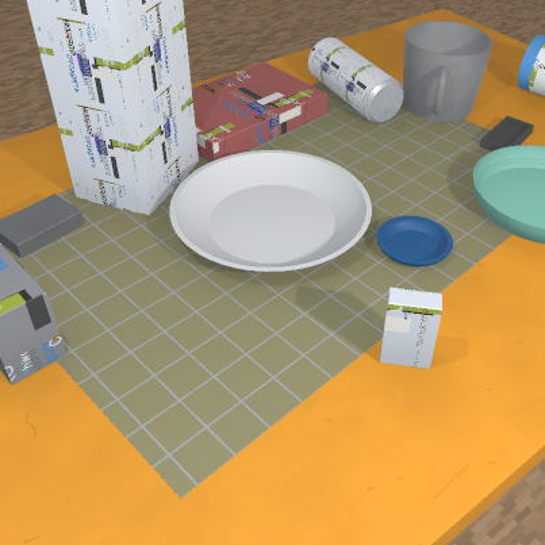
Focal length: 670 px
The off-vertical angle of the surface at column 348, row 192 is 52°.
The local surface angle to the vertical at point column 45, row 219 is 89°.
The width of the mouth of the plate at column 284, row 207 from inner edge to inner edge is 17.1 centimeters.
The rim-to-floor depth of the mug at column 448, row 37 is 7.6 centimeters.
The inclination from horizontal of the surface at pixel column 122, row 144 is 90°.
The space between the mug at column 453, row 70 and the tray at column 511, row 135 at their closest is 4.1 centimeters.
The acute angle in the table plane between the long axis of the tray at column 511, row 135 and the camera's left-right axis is 50°.
